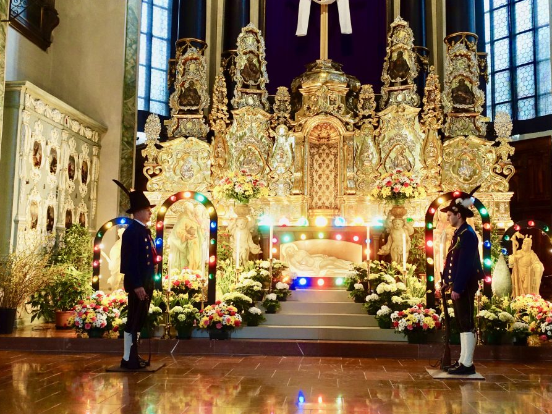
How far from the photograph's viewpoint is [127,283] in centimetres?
730

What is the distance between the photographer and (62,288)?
36.0ft

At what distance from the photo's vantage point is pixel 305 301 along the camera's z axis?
1096 centimetres

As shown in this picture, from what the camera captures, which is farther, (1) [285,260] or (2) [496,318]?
(1) [285,260]

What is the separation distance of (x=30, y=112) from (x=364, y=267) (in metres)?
6.92

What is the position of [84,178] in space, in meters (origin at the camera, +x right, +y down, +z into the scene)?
(-4.40, -0.65, 14.11)

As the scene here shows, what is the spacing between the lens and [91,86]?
15.1 metres

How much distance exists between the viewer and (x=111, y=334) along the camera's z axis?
9408 mm

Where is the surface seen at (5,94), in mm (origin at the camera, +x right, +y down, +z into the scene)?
(-4943, -2060, 11259)

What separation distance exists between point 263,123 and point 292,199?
2.02 meters

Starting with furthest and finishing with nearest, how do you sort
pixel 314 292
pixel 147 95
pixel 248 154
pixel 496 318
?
pixel 147 95, pixel 248 154, pixel 314 292, pixel 496 318

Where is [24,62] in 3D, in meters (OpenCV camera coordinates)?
(-5.34, -3.08, 13.08)

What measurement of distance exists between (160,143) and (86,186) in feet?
6.48

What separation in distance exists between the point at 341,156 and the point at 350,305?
4.73 m

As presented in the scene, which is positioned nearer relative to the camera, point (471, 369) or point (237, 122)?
point (471, 369)

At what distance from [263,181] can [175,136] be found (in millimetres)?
3104

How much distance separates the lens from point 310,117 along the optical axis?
14263 millimetres

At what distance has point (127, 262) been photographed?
7270 mm

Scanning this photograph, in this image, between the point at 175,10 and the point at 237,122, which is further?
the point at 175,10

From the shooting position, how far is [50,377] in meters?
6.94

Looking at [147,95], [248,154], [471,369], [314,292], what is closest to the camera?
[471,369]

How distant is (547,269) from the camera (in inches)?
631

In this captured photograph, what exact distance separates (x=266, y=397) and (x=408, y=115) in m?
10.0
